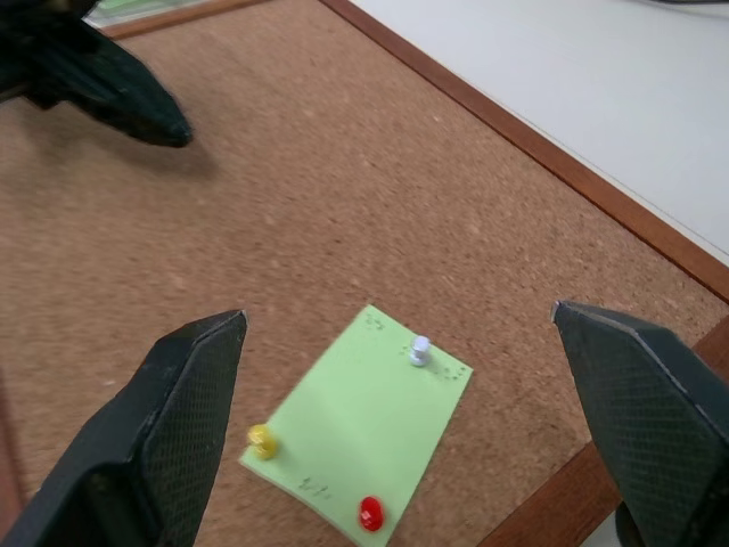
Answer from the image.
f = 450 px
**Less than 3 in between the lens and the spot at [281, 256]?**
no

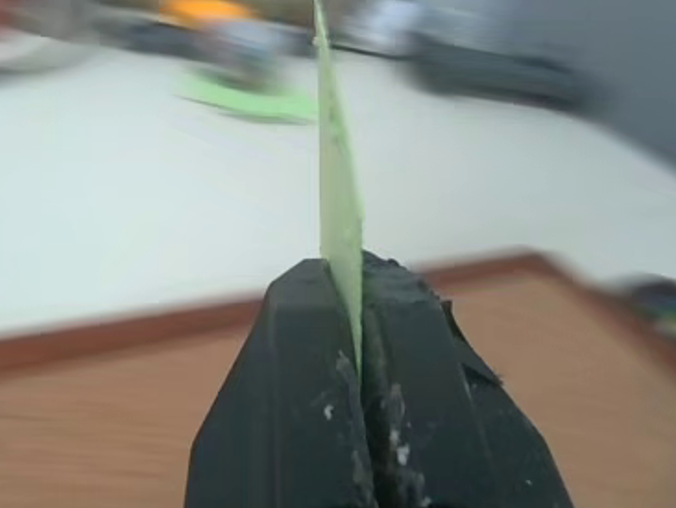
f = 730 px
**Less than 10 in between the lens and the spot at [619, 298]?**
no

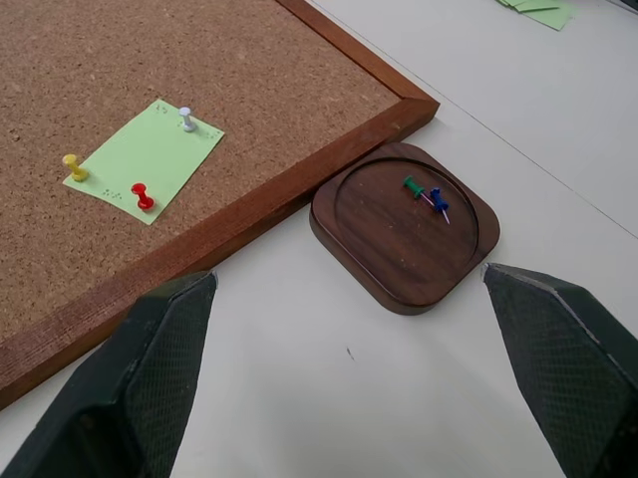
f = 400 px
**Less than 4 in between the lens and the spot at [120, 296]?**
no

